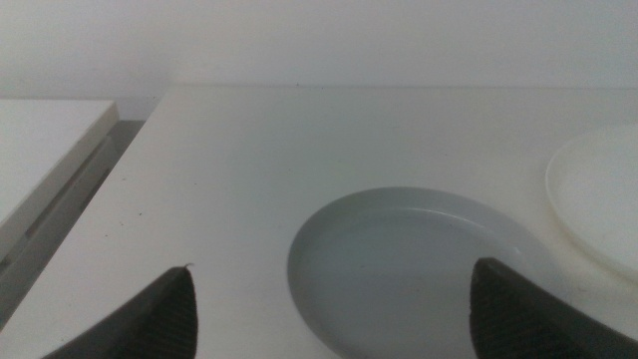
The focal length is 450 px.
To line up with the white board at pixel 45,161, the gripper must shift left.
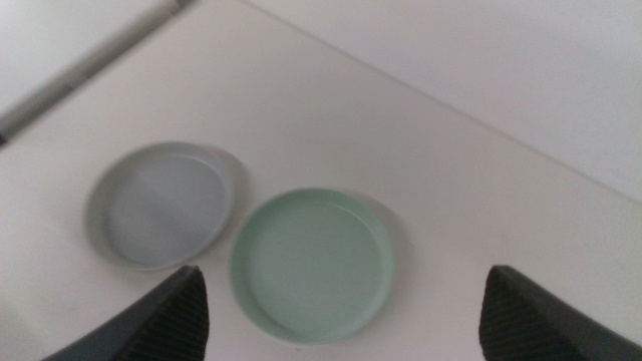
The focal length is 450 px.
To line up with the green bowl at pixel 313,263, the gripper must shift left.
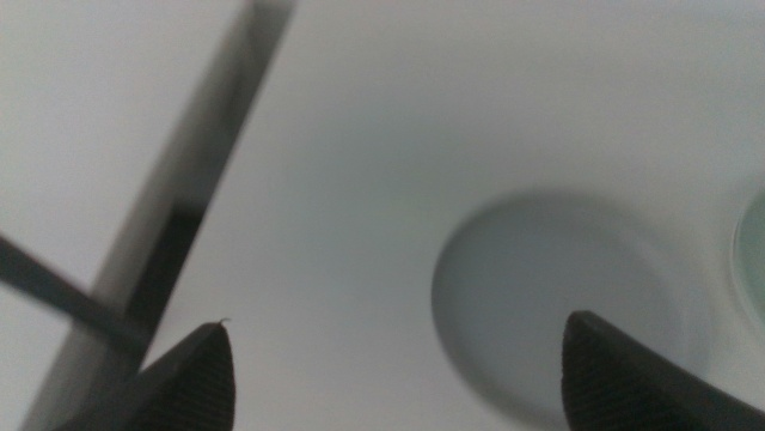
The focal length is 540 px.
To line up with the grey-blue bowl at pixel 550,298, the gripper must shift right.
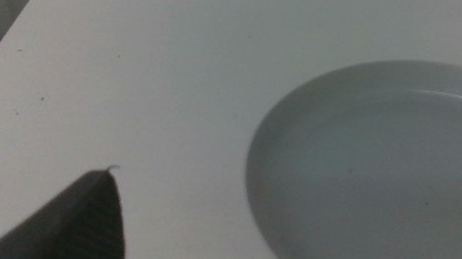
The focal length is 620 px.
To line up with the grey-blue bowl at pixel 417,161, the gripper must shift right.
